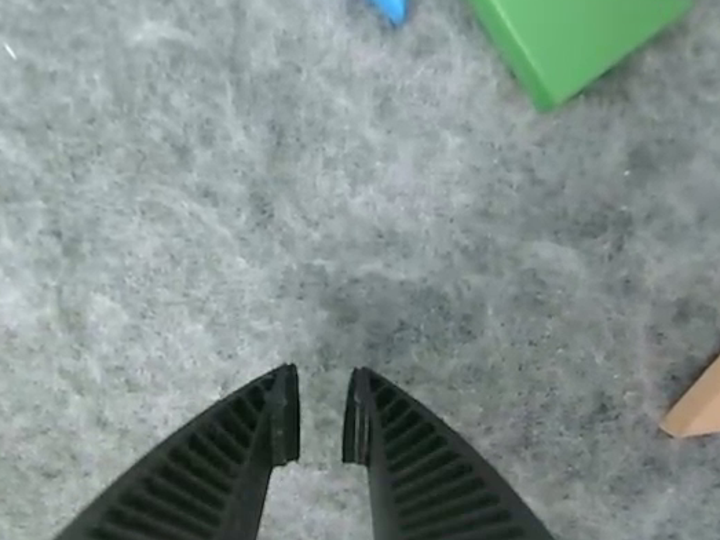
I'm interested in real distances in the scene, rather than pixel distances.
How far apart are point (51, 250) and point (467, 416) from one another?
0.097 m

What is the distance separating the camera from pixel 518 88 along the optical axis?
0.134 m

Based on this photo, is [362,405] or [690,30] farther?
[690,30]

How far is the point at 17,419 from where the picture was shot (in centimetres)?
13.2

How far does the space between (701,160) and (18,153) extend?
0.474 feet

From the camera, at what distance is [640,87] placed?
0.445 ft

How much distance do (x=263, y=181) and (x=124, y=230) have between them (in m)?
0.031

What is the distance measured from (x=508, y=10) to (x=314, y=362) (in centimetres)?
8.2

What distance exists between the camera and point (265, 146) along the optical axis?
130mm

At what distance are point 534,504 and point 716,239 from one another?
0.073 m

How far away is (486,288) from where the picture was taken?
0.453 ft

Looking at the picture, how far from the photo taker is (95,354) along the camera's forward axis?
0.132 m

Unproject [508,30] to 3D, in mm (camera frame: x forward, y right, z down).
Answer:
(124, 29, -47)

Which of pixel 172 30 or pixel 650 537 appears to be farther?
pixel 650 537

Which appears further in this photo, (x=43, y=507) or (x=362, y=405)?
(x=43, y=507)

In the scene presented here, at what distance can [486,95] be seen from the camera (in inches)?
5.25

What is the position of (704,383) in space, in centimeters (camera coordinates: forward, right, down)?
(14.0, 7.7, 2.5)

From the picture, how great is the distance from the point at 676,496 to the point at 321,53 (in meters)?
0.130

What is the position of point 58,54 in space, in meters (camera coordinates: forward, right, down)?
(0.125, -0.061, -0.043)

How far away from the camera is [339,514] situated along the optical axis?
0.458 ft

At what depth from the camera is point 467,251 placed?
13.7 cm
